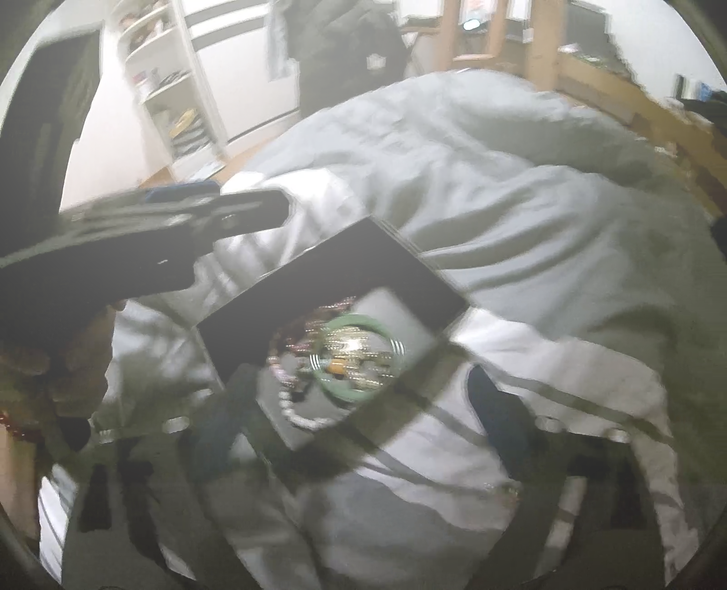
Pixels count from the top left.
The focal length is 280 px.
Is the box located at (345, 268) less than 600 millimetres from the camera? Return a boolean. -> True
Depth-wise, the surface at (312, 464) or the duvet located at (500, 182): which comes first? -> The surface at (312, 464).
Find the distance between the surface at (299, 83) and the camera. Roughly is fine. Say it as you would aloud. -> One thousand seventy-three millimetres.
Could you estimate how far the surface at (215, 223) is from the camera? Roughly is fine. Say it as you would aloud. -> Ninety-four millimetres.
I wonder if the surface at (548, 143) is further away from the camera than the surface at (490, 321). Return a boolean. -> True
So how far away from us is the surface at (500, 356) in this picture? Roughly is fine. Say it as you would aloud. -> Two hundred five millimetres.
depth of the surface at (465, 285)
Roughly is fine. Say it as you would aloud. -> Two hundred fifty-four millimetres.
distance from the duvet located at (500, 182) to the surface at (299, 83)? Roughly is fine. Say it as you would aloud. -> One thousand three hundred seven millimetres.
